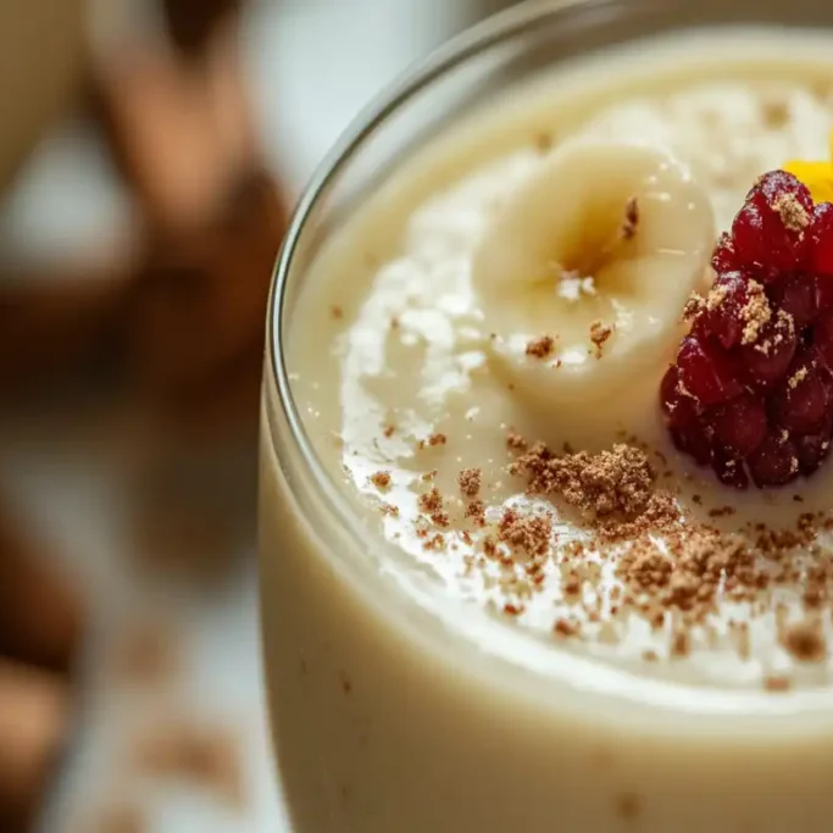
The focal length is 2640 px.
<question>Give me the depth of the banana slice. Measure in cm. No need to be exact. Don't use digits.</question>
<answer>Twenty-two centimetres</answer>
<question>Give me the depth of the red raspberry located at 788,339. Measure in cm. No need to be exact. Don't use digits.</question>
<answer>Twenty centimetres</answer>
<question>Give me the depth of the point at 7,503. Measure in cm. No need to be exact. Don't use digits.</question>
<answer>Thirty-four centimetres</answer>
<question>Give me the depth of the point at 643,248. Measure in cm. No need to be exact. Don't use digits.</question>
<answer>Twenty-two centimetres</answer>
<question>Give me the depth of the point at 167,590. Measure in cm. No need to be exact. Don't use digits.</question>
<answer>Thirty-three centimetres</answer>
<question>Give me the depth of the point at 434,465. Measure in cm. No need to be exact. Don't use digits.</question>
<answer>Twenty-one centimetres</answer>
<question>Could you work out the distance between the red raspberry located at 788,339 and the point at 167,590, in cm? No need to be exact. Don't use digits.</question>
<answer>Fifteen centimetres</answer>
